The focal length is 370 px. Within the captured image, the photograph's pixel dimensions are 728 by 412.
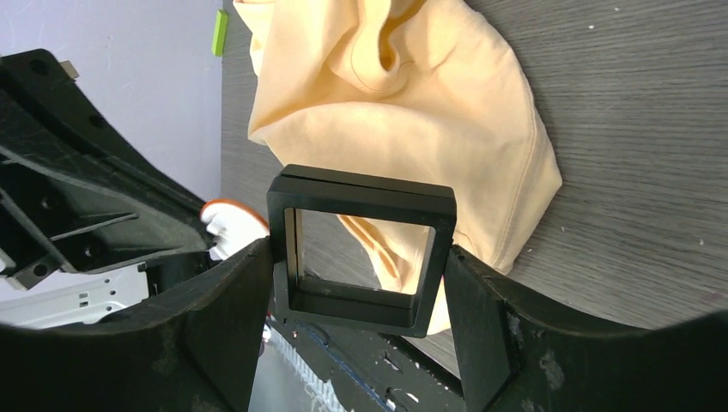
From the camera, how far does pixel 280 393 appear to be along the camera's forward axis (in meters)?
0.52

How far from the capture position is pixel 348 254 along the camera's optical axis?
1.217 feet

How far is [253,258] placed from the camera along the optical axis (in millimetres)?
117

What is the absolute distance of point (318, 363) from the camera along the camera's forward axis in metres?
0.42

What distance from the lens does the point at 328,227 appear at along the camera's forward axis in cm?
40.0

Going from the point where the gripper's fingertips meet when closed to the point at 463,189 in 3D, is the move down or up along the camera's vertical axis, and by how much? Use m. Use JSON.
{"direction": "up", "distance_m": 0.027}

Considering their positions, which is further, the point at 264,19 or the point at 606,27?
the point at 264,19

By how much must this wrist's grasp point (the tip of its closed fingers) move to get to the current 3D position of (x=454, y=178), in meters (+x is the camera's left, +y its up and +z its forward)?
(-0.052, 0.033, 0.056)

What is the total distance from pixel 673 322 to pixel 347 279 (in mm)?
264

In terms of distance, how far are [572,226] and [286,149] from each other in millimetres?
165

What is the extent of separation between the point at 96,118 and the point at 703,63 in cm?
27.3

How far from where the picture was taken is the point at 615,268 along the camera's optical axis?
0.18 metres

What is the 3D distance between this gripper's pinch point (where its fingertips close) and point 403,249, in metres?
0.10

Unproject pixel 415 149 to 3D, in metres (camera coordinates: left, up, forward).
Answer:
(-0.028, 0.033, 0.216)

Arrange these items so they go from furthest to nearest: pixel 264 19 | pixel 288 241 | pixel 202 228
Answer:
pixel 264 19, pixel 202 228, pixel 288 241

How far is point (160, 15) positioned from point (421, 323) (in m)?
0.73

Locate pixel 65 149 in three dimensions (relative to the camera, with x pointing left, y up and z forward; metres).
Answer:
(0.134, 0.026, 0.164)

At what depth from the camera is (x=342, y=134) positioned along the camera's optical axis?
224 mm

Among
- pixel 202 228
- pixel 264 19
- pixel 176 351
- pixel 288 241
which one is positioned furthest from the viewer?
pixel 264 19

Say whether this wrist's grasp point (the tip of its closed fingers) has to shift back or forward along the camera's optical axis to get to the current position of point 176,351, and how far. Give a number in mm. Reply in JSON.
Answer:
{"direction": "back", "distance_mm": 82}

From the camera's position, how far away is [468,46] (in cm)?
21.9

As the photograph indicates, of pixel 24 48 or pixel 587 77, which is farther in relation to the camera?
pixel 24 48

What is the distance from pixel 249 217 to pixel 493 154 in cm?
12.6

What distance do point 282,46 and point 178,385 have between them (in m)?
0.22

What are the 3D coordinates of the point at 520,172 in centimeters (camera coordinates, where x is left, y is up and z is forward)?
(-8.1, 1.8, 19.3)

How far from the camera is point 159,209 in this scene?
164 millimetres
